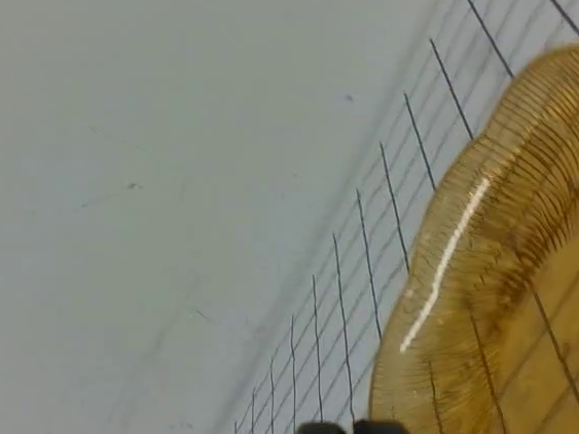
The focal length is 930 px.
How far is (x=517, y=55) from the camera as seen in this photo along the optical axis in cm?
58.5

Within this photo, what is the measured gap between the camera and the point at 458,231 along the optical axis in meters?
0.49

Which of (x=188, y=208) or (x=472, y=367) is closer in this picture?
(x=472, y=367)

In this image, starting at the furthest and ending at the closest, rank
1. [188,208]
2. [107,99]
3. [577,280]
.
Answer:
[188,208] > [107,99] > [577,280]

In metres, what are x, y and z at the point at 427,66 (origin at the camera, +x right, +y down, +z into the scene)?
(0.113, -0.123, 0.762)

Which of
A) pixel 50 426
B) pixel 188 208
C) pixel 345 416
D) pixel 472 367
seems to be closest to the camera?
pixel 472 367

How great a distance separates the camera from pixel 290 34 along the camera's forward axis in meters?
0.77

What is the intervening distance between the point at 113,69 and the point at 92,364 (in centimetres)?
29.4

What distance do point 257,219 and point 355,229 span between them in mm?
97

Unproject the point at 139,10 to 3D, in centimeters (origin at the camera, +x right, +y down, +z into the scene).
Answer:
(-11.8, -16.2, 74.5)

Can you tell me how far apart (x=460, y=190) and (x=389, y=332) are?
0.09 meters

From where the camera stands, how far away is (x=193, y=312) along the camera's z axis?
889 millimetres

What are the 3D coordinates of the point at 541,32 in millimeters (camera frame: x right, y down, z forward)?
(152, -112, 564)

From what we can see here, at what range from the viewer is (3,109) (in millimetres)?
761

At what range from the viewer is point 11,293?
84.1 cm

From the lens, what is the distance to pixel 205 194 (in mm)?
831

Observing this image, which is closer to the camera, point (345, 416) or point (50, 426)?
point (345, 416)

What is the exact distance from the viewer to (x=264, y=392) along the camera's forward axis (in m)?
0.92

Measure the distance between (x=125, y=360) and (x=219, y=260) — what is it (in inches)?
5.44

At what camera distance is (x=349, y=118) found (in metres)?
0.81

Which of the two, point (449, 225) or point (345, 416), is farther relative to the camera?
point (345, 416)

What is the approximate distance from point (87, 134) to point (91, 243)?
4.12 inches

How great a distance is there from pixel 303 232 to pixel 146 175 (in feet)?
0.50
